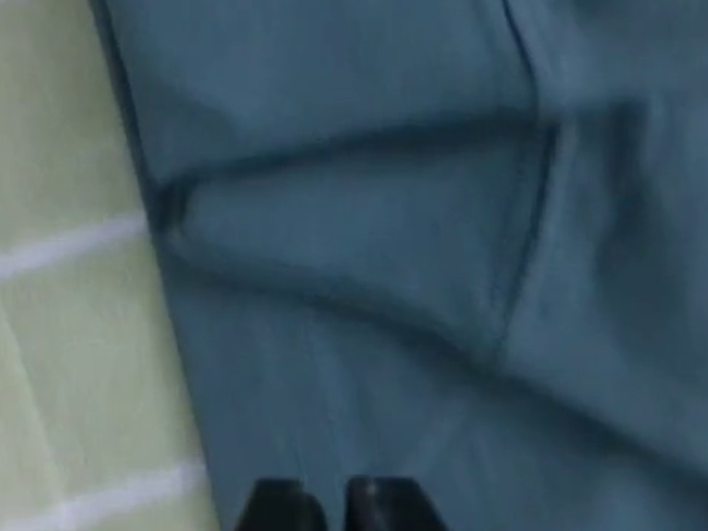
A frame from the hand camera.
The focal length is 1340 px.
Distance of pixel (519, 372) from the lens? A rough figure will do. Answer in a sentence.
From where the picture was taken, pixel (519, 372) is about 9 in away.

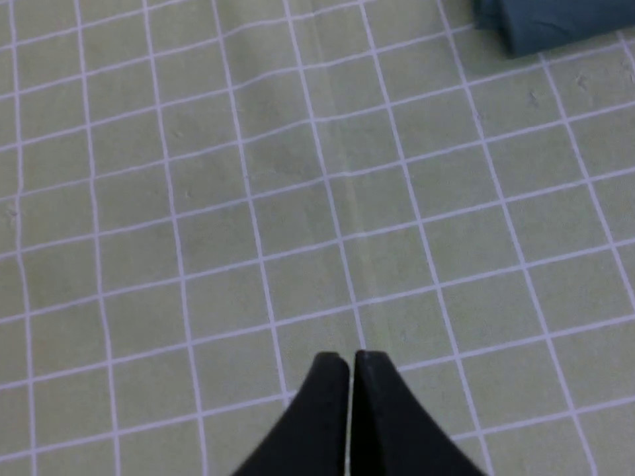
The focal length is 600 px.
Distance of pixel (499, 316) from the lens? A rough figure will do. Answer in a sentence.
From where the picture was taken, pixel (499, 316) is about 13 in away.

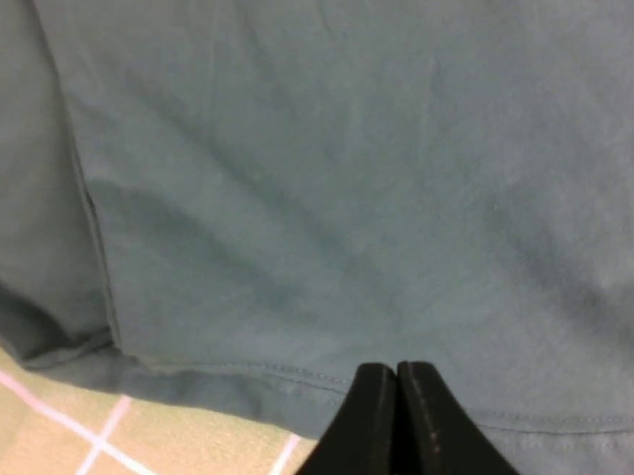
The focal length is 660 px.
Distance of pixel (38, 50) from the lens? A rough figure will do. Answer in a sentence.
From where the picture was taken, pixel (38, 50) is about 8 in away.

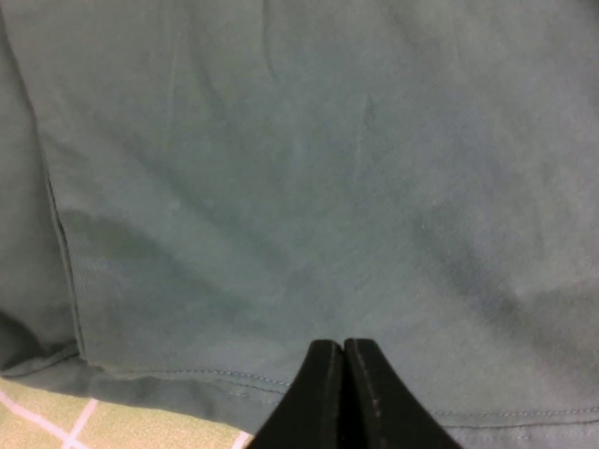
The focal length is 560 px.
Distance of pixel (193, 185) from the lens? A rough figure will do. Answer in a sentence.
From where the picture was taken, pixel (193, 185) is about 8 in away.

